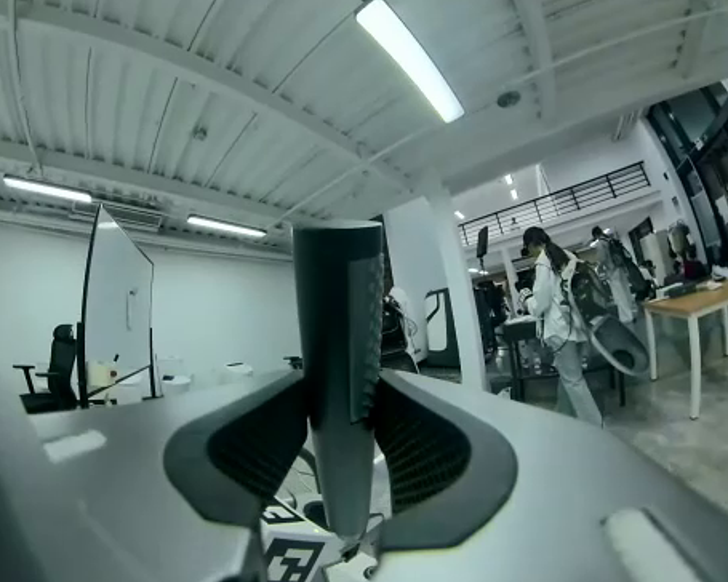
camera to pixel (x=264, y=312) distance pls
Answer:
It's about 467.1 cm away.
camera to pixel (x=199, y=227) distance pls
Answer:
It's about 360.2 cm away.
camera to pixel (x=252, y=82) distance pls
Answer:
It's about 130.0 cm away.
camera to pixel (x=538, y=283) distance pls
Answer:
It's about 152.6 cm away.
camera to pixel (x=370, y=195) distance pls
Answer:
It's about 341.2 cm away.
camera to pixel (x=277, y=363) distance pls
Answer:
It's about 468.9 cm away.
